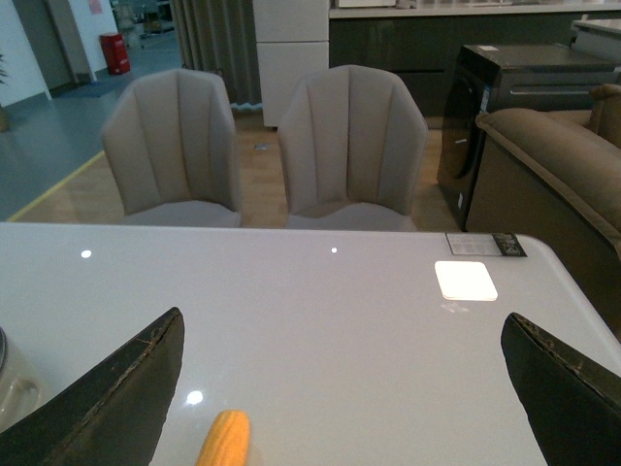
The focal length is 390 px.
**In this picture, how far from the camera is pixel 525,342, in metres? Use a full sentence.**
From where the picture was taken, pixel 525,342 is about 0.090 m away.

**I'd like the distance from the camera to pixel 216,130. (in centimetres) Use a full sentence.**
Pixel 216,130 lies at roughly 114.5 cm from the camera.

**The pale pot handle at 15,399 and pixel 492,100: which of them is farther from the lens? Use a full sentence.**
Ranking the pale pot handle at 15,399 and pixel 492,100 by depth, the farther comes out as pixel 492,100.

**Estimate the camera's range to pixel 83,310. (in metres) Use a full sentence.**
The camera sees pixel 83,310 at a depth of 0.615 m.

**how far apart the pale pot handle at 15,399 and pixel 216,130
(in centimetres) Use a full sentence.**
In the real scene, the pale pot handle at 15,399 and pixel 216,130 are separated by 91.2 cm, point to point.

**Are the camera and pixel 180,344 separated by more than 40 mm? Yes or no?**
Yes

